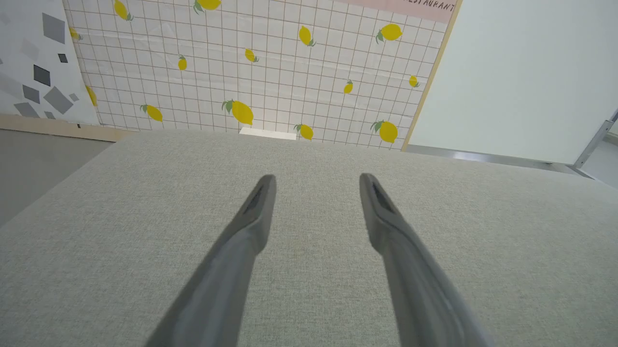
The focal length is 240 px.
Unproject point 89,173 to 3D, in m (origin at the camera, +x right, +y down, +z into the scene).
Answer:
(-0.290, 0.012, 0.303)

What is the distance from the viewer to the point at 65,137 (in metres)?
0.99

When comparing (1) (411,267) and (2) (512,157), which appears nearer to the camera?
(1) (411,267)

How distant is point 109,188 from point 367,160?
0.37 metres

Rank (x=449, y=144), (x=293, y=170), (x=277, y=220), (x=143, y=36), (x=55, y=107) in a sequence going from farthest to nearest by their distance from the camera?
(x=449, y=144) → (x=55, y=107) → (x=143, y=36) → (x=293, y=170) → (x=277, y=220)

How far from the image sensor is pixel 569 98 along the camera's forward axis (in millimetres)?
1066

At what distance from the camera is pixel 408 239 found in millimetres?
76

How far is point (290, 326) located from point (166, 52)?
93.5 centimetres

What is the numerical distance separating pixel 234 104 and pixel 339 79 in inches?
16.05

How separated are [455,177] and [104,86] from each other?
3.807 ft

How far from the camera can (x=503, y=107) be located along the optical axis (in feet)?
3.58

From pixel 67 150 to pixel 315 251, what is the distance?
123.2 cm

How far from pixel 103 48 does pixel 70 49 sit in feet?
0.39

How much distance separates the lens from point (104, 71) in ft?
2.71

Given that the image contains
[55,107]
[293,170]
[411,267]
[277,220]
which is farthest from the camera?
[55,107]

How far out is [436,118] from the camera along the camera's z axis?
1.12m

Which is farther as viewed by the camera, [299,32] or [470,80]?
[470,80]

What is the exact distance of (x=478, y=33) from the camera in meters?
0.92

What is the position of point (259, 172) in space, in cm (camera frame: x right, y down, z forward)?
(-6.7, 1.1, 33.3)

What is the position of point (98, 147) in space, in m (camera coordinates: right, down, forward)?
(-0.875, -0.071, 0.955)

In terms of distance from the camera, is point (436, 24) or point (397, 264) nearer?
point (397, 264)

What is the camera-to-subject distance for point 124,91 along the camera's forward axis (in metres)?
0.87

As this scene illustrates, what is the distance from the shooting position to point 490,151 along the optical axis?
4.020 ft
